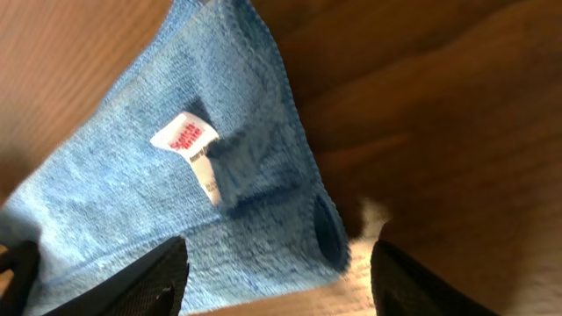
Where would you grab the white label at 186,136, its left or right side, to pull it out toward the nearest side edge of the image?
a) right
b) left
b
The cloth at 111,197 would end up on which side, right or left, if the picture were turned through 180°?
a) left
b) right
b
